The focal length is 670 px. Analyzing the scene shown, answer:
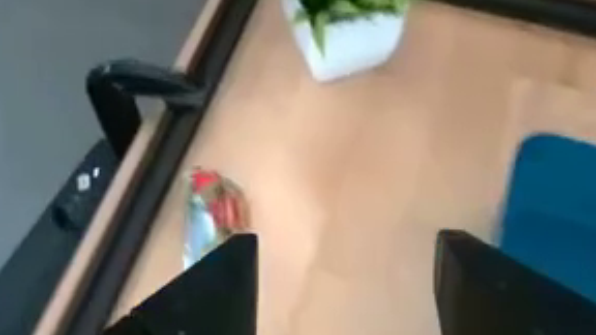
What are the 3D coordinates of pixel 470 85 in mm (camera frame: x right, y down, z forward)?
(119, -57, 460)

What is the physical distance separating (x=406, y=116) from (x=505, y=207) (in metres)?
0.105

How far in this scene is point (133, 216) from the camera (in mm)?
397

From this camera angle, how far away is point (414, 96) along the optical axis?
1.494ft

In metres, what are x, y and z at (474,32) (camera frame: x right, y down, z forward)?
(0.128, -0.099, 0.483)

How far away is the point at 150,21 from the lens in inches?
64.79

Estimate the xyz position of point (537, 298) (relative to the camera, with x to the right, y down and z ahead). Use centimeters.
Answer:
(2.8, 1.5, 7.9)

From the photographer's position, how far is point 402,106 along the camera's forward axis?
452 mm

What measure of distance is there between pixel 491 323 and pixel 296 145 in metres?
0.353

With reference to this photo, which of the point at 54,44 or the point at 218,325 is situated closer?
the point at 218,325

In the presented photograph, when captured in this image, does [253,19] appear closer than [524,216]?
No

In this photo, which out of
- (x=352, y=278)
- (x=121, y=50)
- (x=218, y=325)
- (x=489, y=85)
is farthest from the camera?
(x=121, y=50)

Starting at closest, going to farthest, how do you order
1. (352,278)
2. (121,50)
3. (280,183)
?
(352,278)
(280,183)
(121,50)

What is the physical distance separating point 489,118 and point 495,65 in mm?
46

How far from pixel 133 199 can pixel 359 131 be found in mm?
151

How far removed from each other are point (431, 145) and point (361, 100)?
57mm

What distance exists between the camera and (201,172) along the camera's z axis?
0.411 meters

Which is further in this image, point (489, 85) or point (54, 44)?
point (54, 44)

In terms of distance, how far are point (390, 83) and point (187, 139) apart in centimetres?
14.4

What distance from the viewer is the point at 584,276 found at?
1.276 feet

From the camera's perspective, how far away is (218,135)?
1.443 feet

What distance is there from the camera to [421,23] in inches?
19.20

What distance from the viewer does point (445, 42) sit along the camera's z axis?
1.573 ft
